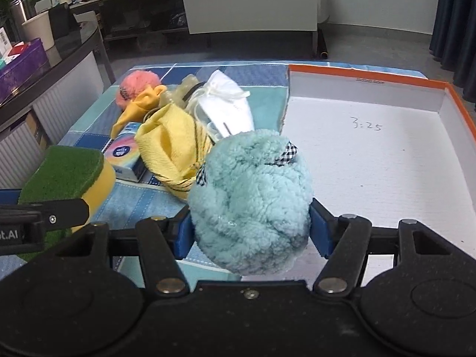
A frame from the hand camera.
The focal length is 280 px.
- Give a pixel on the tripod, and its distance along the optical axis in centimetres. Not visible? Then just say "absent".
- absent
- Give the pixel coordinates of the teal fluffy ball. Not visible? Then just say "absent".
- (253, 198)
